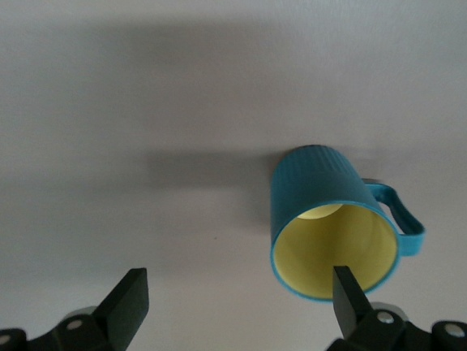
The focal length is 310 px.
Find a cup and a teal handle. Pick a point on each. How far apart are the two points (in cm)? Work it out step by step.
Cup: pixel (328, 220), depth ≈ 28.4 cm
Teal handle: pixel (411, 240), depth ≈ 21.3 cm
Difference across the image ≈ 4.2 cm
Depth difference = 28.4 - 21.3 = 7.1 cm
Distance = sqrt(difference across the image^2 + depth difference^2) = sqrt(4.2^2 + 7.1^2) = 8.2 cm
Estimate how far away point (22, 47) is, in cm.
24.1
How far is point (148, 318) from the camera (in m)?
0.355
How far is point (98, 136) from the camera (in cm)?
27.0
